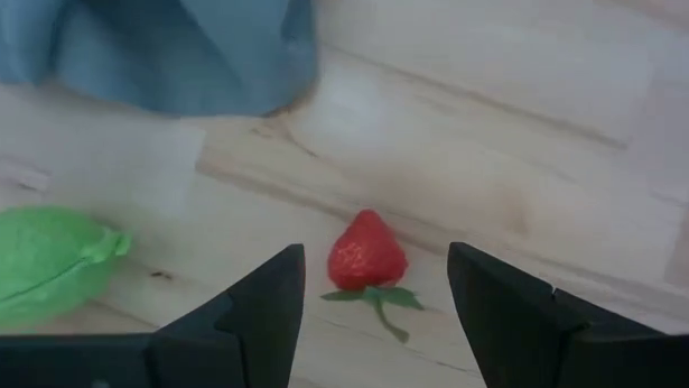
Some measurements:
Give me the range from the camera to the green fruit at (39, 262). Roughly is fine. 13 centimetres.
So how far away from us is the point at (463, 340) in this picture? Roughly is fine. 16 centimetres.
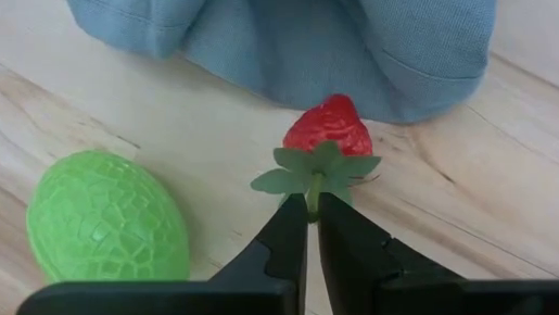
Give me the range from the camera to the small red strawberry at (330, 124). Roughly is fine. 12 centimetres.
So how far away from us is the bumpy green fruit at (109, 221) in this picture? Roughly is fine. 11 centimetres.
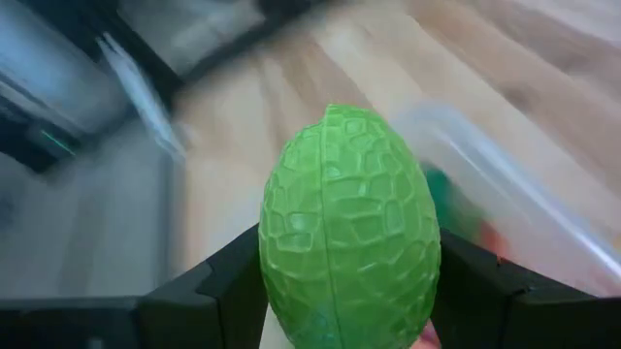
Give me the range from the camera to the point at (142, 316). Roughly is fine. 4 centimetres.
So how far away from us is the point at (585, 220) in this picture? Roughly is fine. 18 centimetres.
